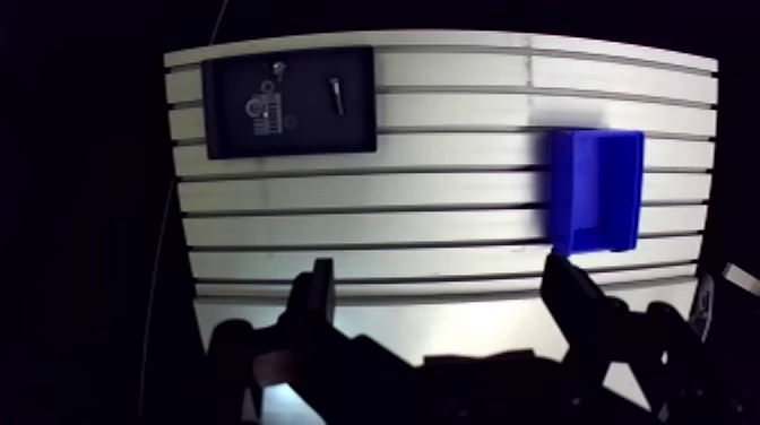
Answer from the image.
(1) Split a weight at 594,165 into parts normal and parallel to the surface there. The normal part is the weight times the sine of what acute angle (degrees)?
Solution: 89 deg
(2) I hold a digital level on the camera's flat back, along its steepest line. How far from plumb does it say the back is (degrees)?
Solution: 74 deg
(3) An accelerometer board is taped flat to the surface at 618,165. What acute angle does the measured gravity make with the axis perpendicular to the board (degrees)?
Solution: 84 deg
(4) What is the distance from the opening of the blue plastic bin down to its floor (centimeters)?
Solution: 7.1 centimeters
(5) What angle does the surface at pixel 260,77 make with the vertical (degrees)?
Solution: 87 deg
